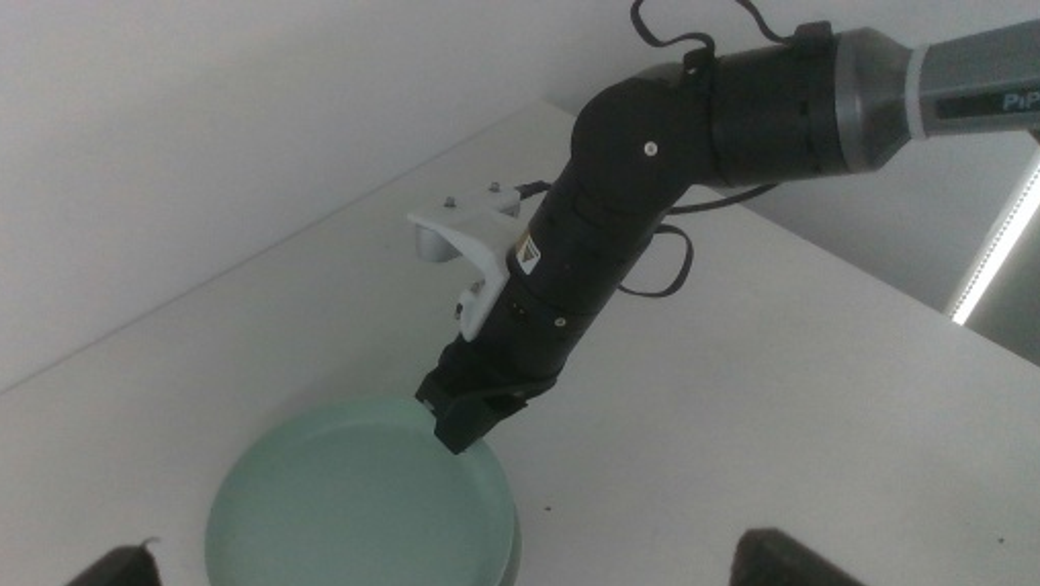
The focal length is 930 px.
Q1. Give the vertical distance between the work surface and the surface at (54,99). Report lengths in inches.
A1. 8.0 inches

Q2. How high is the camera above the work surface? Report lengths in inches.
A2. 20.5 inches

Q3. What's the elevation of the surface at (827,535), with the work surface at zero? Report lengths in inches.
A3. 0.0 inches

